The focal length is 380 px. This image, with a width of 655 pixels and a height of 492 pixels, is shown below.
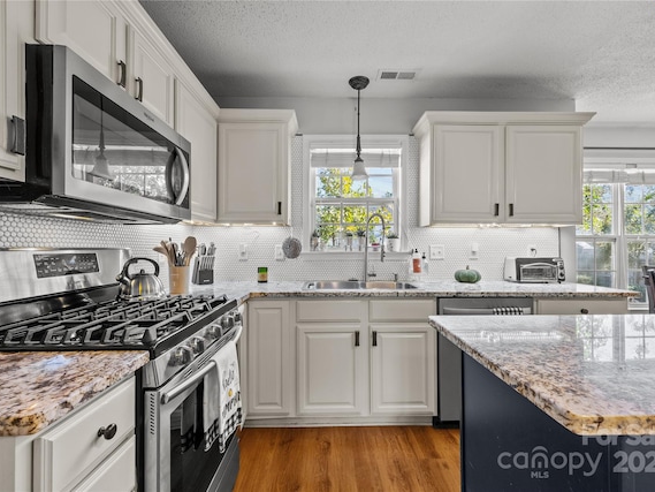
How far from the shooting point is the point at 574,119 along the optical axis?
284 cm

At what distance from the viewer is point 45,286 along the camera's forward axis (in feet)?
4.85

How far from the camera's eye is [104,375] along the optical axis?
861mm

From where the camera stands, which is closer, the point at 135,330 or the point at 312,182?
the point at 135,330

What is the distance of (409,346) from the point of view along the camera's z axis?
2507 millimetres

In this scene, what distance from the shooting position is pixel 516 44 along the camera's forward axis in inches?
95.2

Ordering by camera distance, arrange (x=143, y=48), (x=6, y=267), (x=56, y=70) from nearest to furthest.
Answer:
(x=56, y=70), (x=6, y=267), (x=143, y=48)

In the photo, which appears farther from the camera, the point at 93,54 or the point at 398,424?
the point at 398,424

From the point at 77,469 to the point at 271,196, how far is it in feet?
7.26

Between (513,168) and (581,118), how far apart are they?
2.05 ft

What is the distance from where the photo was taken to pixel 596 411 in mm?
633

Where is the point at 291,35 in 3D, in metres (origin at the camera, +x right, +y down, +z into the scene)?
(-0.21, -1.27, 2.32)

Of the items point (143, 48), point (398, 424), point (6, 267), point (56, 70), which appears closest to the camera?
point (56, 70)

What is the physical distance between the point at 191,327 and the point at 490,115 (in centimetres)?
258

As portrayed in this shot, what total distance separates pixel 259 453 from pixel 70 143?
1.89 meters

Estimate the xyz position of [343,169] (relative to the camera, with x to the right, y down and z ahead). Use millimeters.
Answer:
(140, -654, 3303)

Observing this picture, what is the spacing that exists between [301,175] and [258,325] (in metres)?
1.35

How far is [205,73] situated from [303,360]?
7.10ft

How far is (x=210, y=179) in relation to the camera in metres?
2.70

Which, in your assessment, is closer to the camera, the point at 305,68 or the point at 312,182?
the point at 305,68

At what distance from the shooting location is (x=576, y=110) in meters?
3.40

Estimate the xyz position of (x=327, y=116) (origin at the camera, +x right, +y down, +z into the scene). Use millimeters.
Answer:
(1, -1083, 3227)

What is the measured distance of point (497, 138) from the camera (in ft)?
9.38
